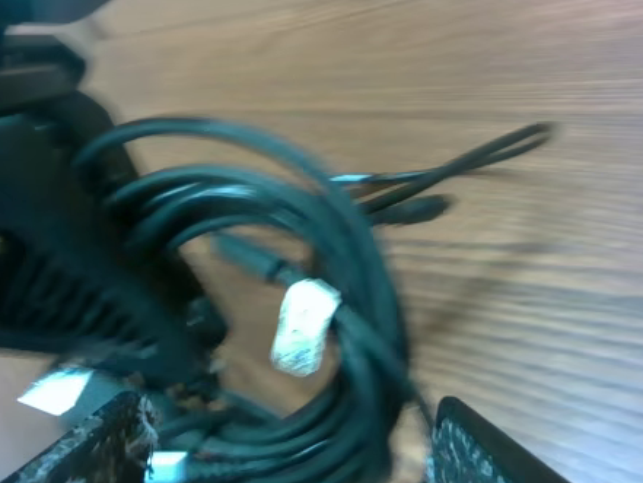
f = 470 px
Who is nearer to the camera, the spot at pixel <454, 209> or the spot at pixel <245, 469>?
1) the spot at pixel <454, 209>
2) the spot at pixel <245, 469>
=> 2
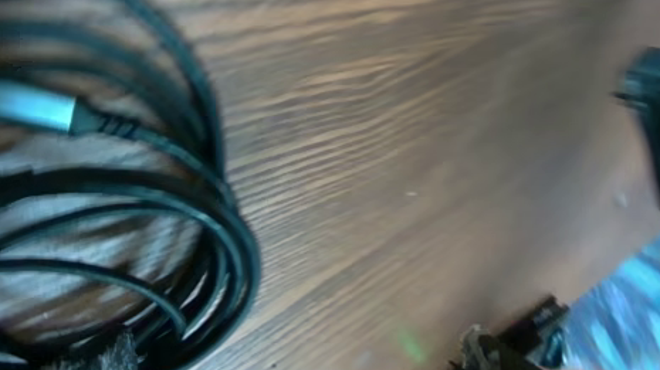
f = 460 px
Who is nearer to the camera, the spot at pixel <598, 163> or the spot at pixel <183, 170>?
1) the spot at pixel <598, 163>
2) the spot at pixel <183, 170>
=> 2
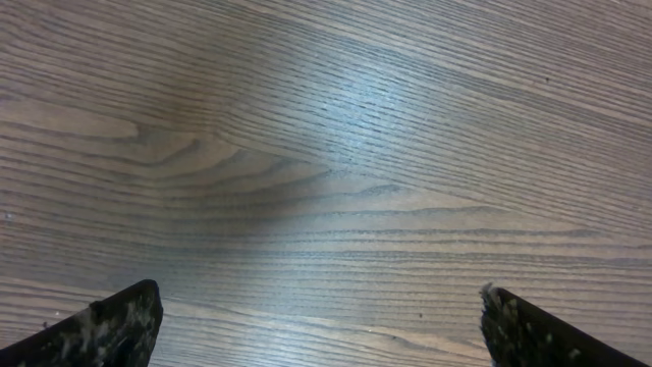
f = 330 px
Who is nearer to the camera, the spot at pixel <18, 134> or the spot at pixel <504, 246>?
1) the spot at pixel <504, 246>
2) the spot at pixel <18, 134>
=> 2
